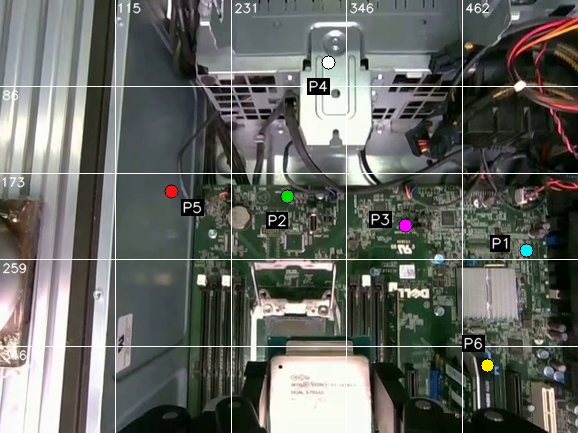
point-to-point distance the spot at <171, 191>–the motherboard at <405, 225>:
19.5 centimeters
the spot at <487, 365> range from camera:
23.0 centimeters
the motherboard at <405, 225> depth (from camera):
30.8 centimeters
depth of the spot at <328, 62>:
24.2 centimeters
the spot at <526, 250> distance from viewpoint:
29.9 centimeters
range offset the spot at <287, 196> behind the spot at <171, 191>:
5.0 centimeters
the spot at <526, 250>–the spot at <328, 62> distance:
22.7 centimeters
